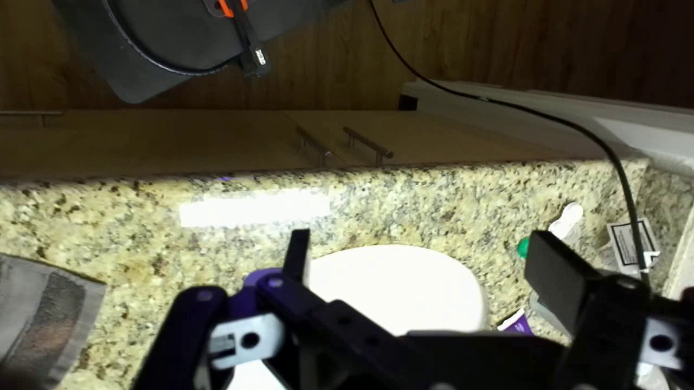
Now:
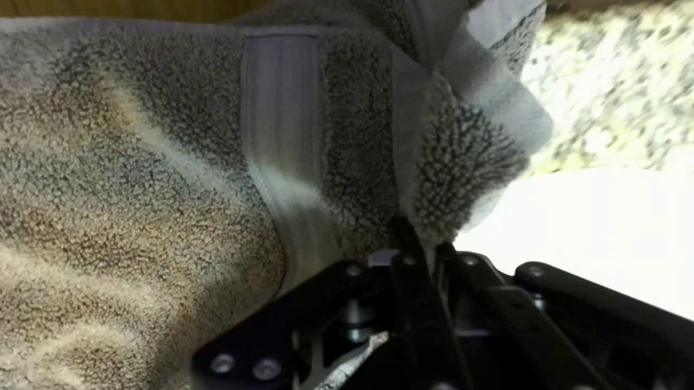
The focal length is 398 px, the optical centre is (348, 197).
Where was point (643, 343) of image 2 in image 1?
on the gripper
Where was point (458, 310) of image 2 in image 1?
on the gripper
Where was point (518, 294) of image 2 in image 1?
on the gripper
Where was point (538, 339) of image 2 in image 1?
on the gripper
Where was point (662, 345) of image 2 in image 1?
on the gripper
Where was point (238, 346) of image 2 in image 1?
on the gripper
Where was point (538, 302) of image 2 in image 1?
on the gripper
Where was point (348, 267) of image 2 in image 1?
on the gripper
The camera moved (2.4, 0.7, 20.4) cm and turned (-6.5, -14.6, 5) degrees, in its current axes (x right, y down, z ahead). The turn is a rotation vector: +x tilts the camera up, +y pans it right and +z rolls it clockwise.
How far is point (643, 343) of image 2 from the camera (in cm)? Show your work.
Match in image 1: it moves with the camera, so can't triangulate
Depth by eye ≈ 9.6 cm
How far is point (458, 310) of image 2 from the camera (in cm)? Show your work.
Match in image 1: it moves with the camera, so can't triangulate
Depth by eye ≈ 12.3 cm
